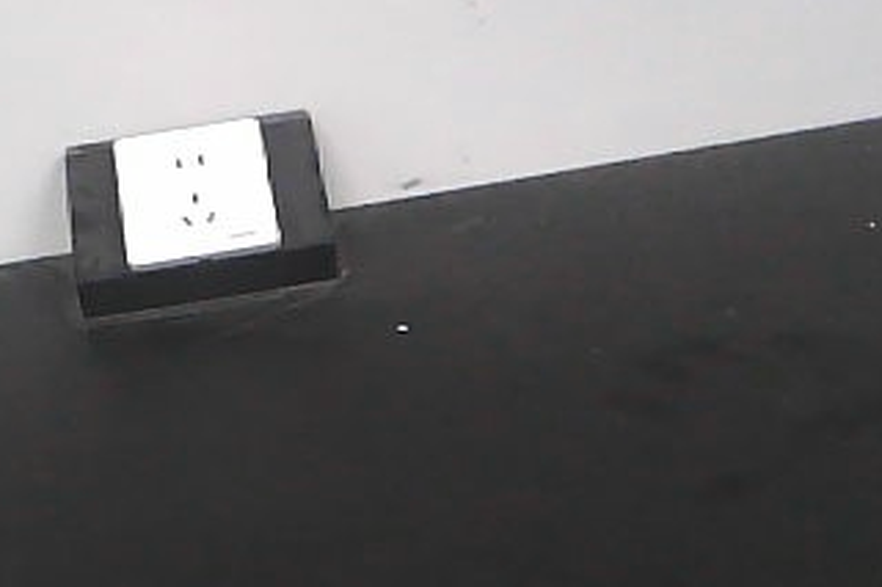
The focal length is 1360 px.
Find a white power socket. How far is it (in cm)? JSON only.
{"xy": [194, 186], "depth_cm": 76.4}
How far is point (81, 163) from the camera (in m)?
0.784
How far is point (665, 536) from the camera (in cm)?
55.0
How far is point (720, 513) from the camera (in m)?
0.557
